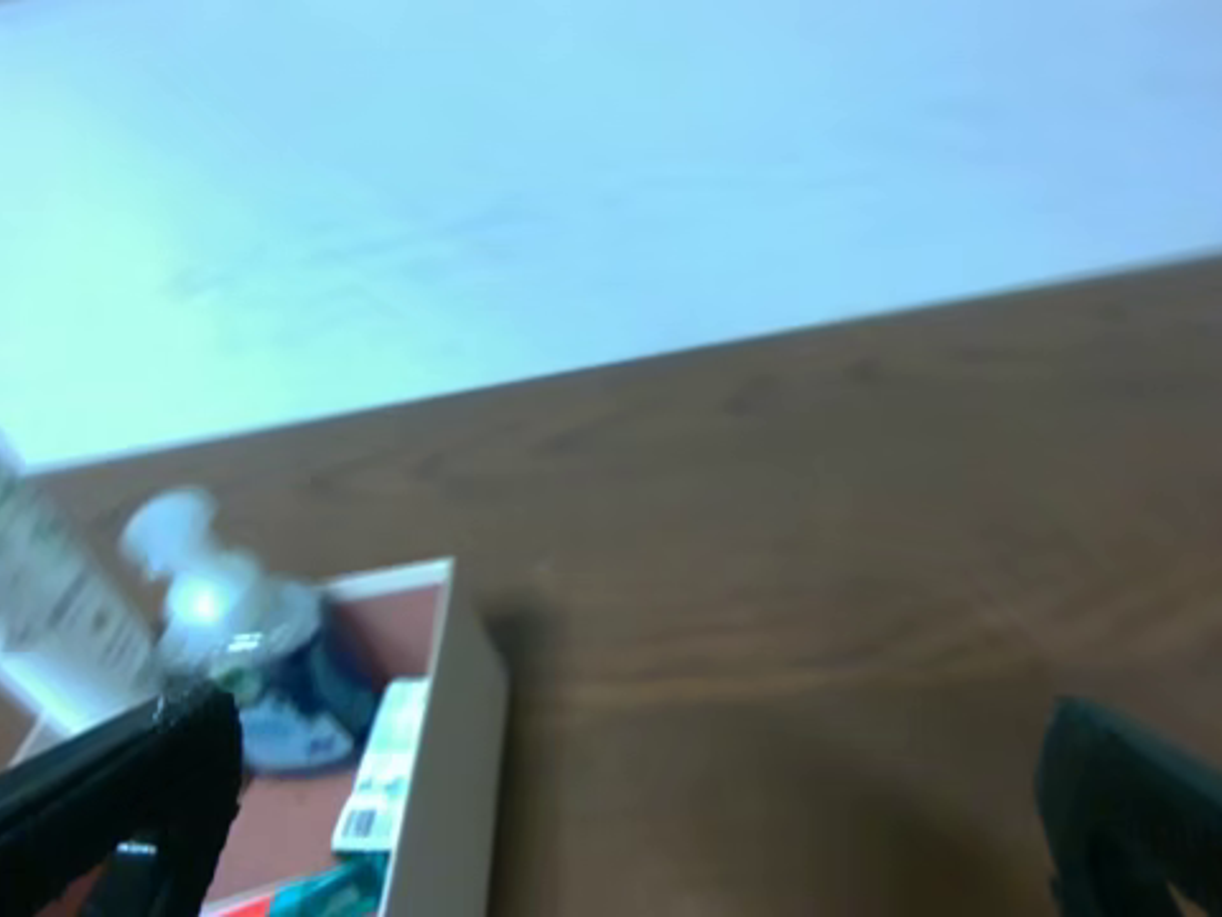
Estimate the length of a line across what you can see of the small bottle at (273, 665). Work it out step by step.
Physical span ≈ 15.5 cm
Endpoints: (136, 512), (355, 757)
Apparent span = √((355 - 136)² + (757 - 512)²) = 329 px
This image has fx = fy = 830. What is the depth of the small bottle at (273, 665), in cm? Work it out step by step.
Distance from the camera = focal length · physical span / apparent span = 830 · 15.5 / 329 = 39.1 cm
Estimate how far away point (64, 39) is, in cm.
55.0
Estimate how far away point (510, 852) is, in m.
0.368
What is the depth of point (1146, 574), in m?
0.407
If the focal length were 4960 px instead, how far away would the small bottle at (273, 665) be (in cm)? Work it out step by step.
Distance from the camera = focal length · physical span / apparent span = 4960 · 15.5 / 329 = 233.7 cm
